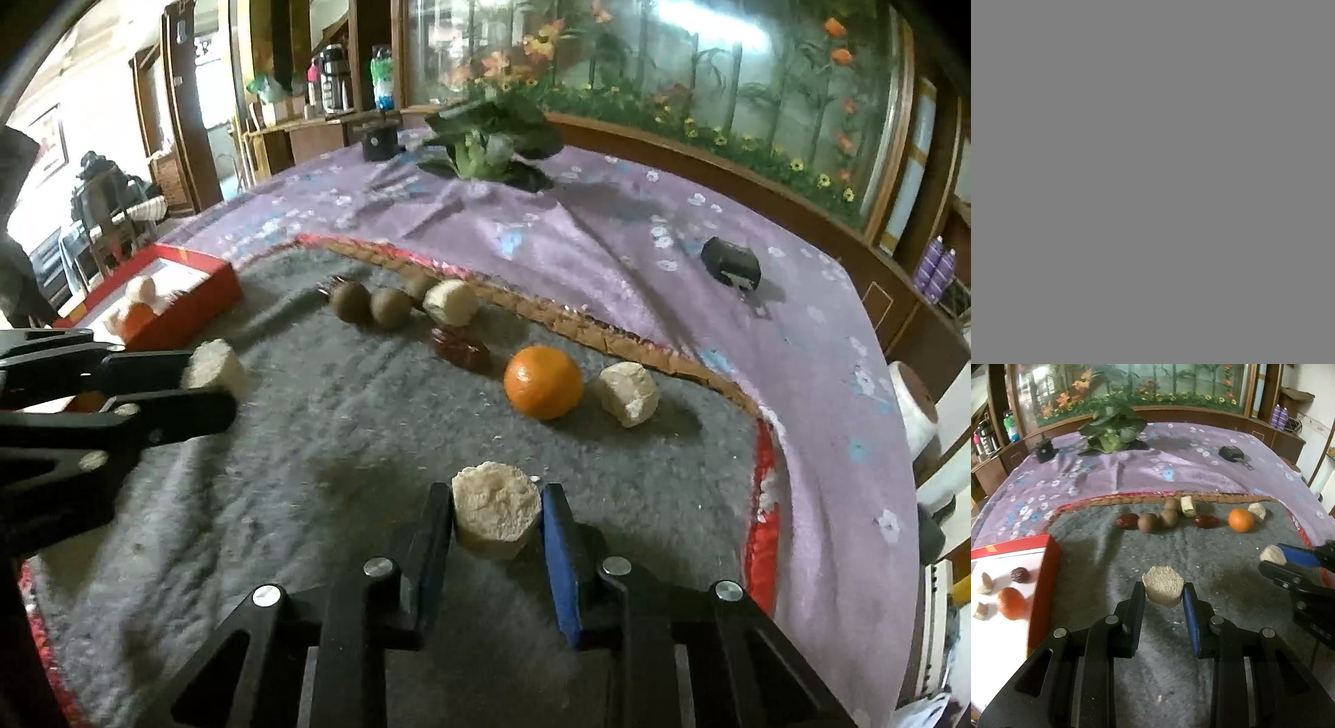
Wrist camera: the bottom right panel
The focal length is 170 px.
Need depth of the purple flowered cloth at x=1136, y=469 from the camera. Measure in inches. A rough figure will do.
The depth is 12 inches.
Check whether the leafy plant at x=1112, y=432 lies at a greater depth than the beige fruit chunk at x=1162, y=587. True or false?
True
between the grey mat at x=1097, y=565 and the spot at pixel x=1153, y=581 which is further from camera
The grey mat at x=1097, y=565 is further.
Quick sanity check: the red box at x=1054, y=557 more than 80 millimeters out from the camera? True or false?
True
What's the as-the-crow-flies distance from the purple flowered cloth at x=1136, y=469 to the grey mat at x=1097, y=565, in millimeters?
My estimate is 209 millimeters.
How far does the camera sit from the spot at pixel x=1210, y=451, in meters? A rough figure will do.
Somewhere near 0.37 meters.
